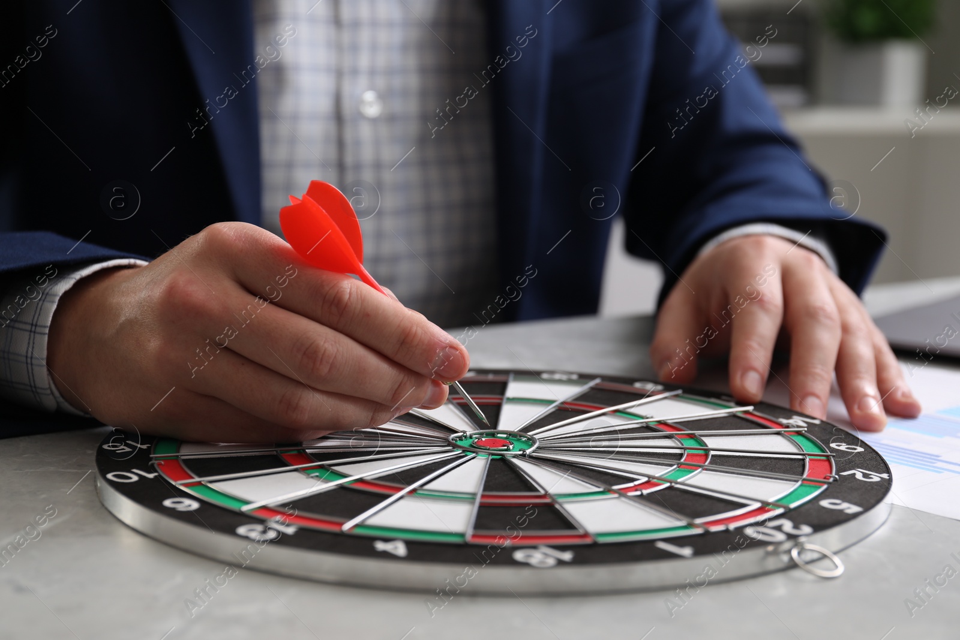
Tell me the distance from the viewpoint to the shirt cuff near (780, 233).
Looks like 26.1 in.
